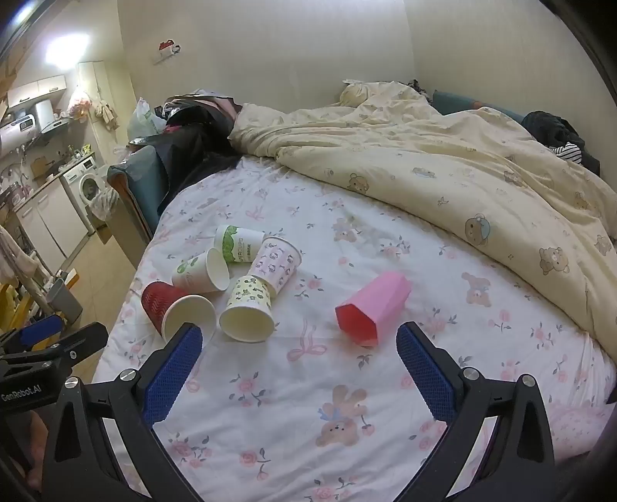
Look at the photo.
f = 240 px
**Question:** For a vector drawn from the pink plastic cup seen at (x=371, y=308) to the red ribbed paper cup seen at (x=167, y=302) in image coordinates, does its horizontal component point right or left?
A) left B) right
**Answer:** A

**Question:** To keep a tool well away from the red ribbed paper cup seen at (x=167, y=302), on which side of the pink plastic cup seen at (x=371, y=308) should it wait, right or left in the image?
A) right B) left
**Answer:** A

